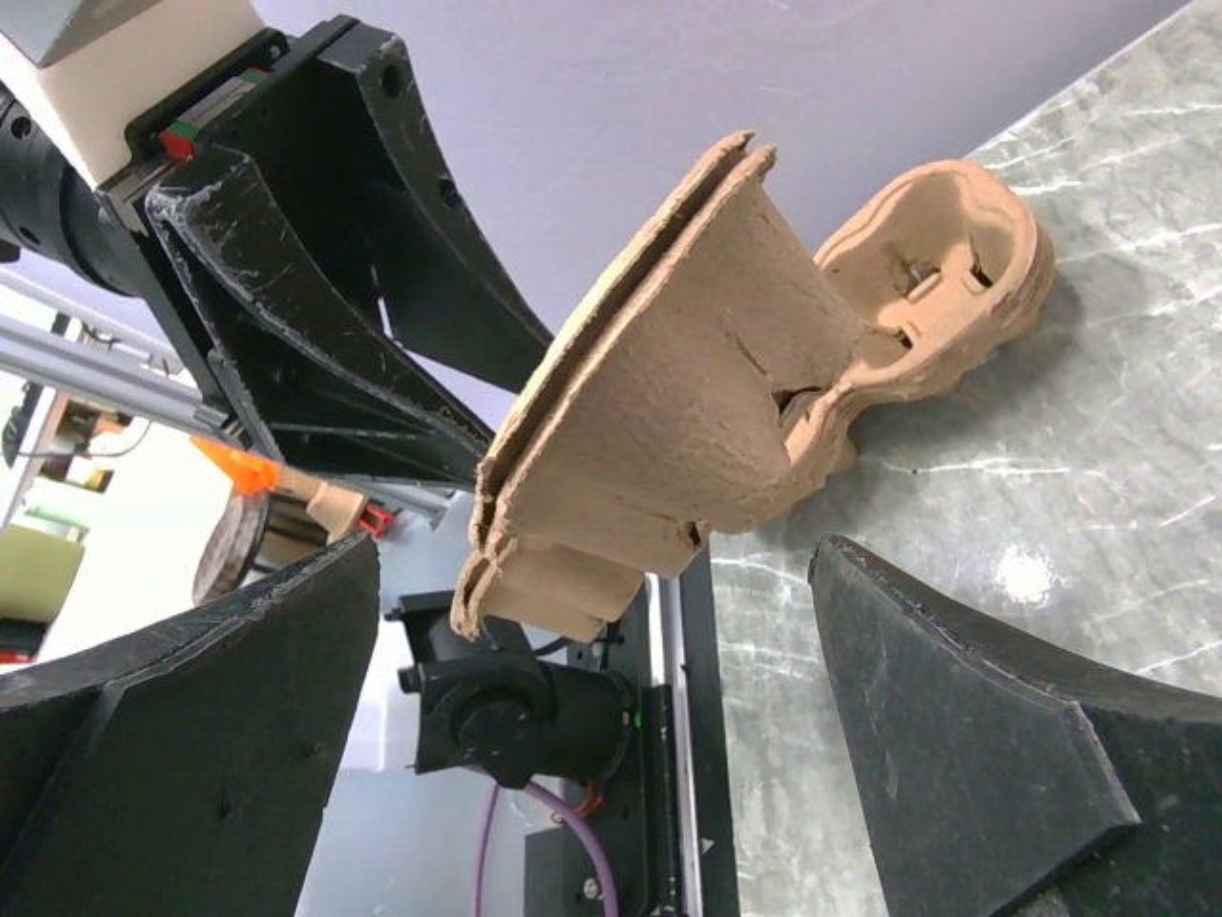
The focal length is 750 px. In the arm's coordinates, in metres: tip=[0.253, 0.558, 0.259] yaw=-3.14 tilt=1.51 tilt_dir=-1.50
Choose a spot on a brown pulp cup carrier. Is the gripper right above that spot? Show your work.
Brown pulp cup carrier: pixel (701, 386)
Spot straight below the gripper: (597, 547)
Gap right in the image ≈ 0.032 m
Gap up in the image ≈ 0.019 m
Image right, in the arm's axes = (cos(yaw), sin(yaw)) = (cos(-3.14), sin(-3.14)) = (-1.000, -0.002)
Image up, in the arm's axes = (-sin(yaw), cos(yaw)) = (0.002, -1.000)
Move = gap right · image right + gap up · image up = 0.032 · (-1.000, -0.002) + 0.019 · (0.002, -1.000) = (-0.032, -0.019) m
Target = tip + move = (0.253, 0.558) + (-0.032, -0.019) = (0.221, 0.539) m
Length of the move = √((-0.032)² + (-0.019)²) = 0.037 m
Lined up (within 0.02 m)? 0.037 ≥ 0.02, so no
